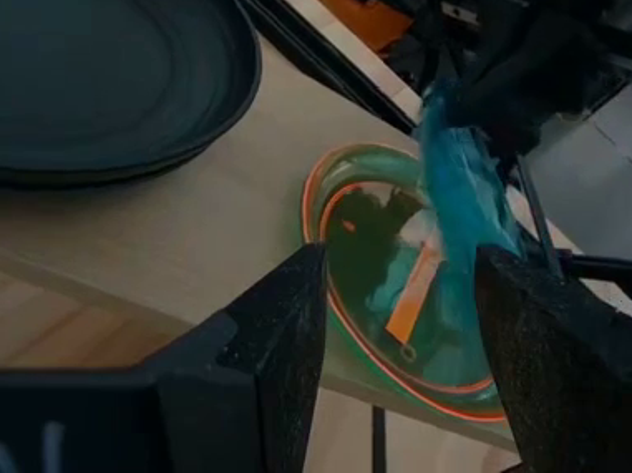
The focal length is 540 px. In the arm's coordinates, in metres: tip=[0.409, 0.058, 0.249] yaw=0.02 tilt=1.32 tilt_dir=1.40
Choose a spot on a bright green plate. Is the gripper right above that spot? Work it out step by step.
Bright green plate: pixel (398, 282)
Where the gripper would land: (202, 453)
Error right in the image ~ 0.076 m
Error up in the image ~ 0.101 m
Image right, in the arm's axes = (cos(yaw), sin(yaw)) = (cos(0.02), sin(0.02)) = (1.000, 0.020)
Image up, in the arm's axes = (-sin(yaw), cos(yaw)) = (-0.020, 1.000)
Move = error right * image right + error up * image up = 0.076 * (1.000, 0.020) + 0.101 * (-0.020, 1.000) = (0.074, 0.103) m
Goal = tip + move = (0.409, 0.058) + (0.074, 0.103) = (0.483, 0.161) m
Length of the move = sqrt(0.074**2 + 0.103**2) = 0.127 m
Lined up (within 0.02 m)? 0.127 >= 0.02, so no
